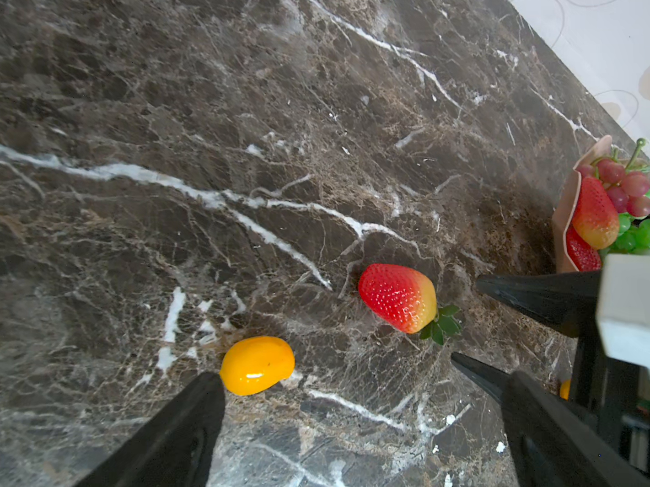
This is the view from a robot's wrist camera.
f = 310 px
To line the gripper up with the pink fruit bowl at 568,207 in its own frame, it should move 19.6 cm right and 3.5 cm down.
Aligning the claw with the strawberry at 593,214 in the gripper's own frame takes 20.4 cm right and 3.1 cm down.
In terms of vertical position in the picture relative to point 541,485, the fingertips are further up.
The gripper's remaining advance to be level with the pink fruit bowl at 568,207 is 19.6 cm.
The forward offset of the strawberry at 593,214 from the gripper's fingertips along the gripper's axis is 17.4 cm.
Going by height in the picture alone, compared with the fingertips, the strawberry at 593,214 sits higher.
